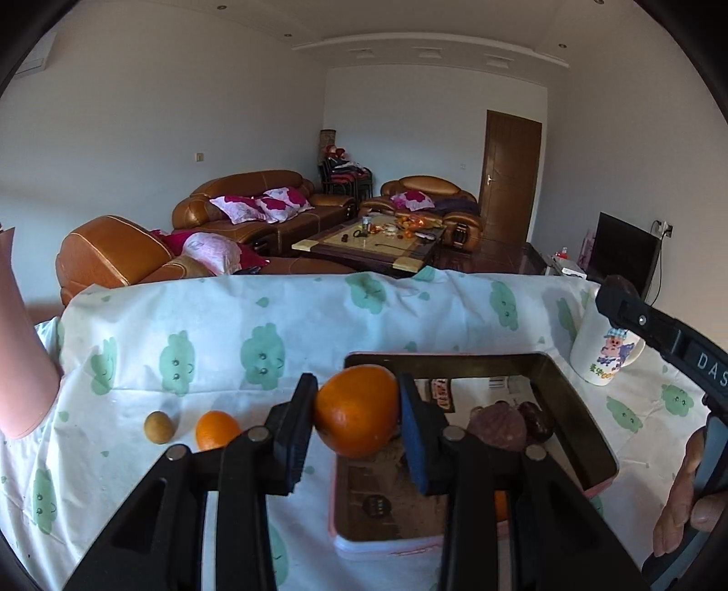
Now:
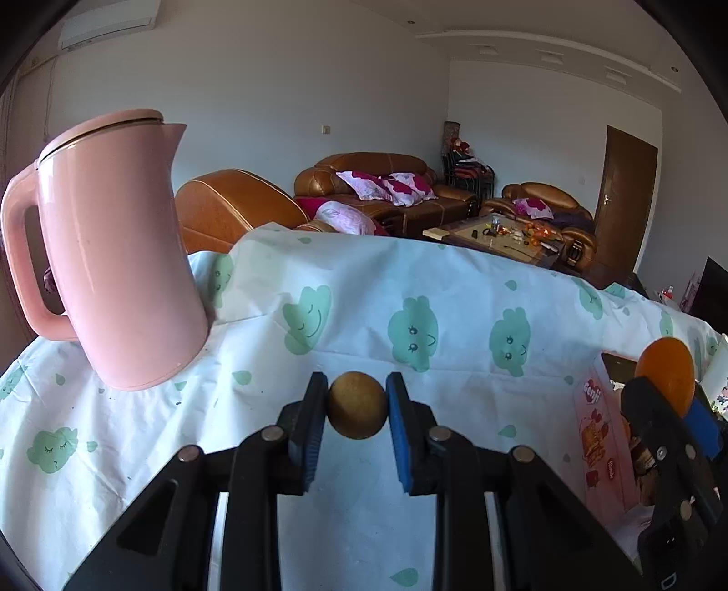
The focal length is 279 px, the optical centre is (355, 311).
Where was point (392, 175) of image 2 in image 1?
[266, 193]
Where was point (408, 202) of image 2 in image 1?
[282, 218]
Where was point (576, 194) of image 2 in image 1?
[457, 180]
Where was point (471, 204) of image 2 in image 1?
[349, 208]
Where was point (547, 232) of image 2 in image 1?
[423, 222]
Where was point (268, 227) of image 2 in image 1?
[85, 291]
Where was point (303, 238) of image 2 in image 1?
[105, 297]
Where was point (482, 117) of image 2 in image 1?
[357, 120]
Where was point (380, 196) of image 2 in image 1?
[252, 216]
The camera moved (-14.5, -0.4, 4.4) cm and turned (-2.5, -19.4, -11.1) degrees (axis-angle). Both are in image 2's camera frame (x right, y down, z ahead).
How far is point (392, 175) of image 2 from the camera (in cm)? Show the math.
Match in image 1: (266, 193)
Lens distortion: too large to triangulate
Estimated depth ≈ 268.1 cm
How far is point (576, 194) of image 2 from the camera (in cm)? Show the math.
Match in image 1: (457, 180)
Lens distortion: too large to triangulate
Estimated depth ≈ 278.5 cm
